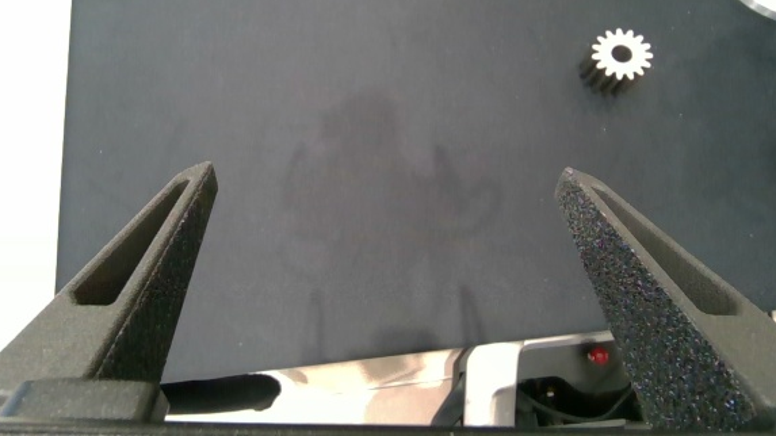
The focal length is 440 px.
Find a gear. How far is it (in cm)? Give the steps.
Location: (611, 69)
Endpoints: (598, 43), (635, 81)
Size in pixels = √((635 - 598)² + (81 - 43)²) = 53 px
Real size ≈ 3.9 cm
Distance = focal length × real size / size in pixels = 440 × 3.9 / 53 = 32.4 cm
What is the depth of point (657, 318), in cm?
8.2
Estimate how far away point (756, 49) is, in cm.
33.6
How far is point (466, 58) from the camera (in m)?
0.360
